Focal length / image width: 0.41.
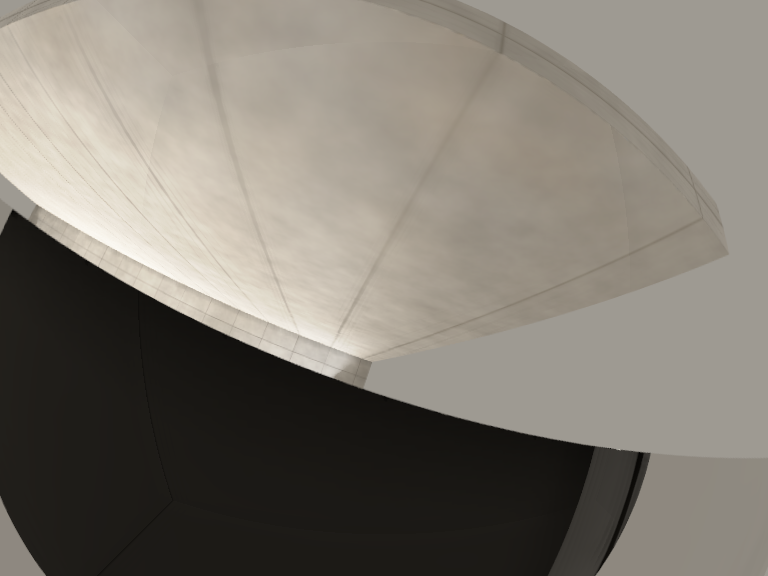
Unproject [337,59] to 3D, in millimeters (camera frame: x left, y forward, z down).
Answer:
(45, 243, -219)

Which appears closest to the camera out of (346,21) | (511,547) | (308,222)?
(511,547)

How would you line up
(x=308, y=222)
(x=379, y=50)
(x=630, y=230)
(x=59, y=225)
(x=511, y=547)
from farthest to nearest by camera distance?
1. (x=59, y=225)
2. (x=308, y=222)
3. (x=630, y=230)
4. (x=379, y=50)
5. (x=511, y=547)

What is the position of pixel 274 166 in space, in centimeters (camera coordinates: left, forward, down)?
(17.2, 44.7, -19.1)

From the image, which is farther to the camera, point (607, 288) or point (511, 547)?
point (607, 288)

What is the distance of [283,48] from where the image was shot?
0.785 feet

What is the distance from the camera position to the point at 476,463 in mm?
105

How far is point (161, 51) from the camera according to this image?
0.807 feet

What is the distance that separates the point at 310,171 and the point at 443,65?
26.8 cm

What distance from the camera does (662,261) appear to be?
320mm

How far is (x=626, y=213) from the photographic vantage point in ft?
0.937

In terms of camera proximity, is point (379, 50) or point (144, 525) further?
point (379, 50)

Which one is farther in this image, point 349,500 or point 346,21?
point 346,21

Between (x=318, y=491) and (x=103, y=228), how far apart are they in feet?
8.308

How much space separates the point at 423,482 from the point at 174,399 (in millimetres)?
95

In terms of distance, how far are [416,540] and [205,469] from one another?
0.082 m

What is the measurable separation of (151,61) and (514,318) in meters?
0.860

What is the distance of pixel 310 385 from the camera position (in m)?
0.101

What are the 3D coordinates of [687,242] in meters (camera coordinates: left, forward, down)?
(-0.391, 0.266, -0.059)

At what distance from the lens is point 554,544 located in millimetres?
100

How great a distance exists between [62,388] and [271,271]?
39.02 inches

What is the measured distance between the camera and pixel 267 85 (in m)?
0.292

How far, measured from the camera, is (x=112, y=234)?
64.86 inches
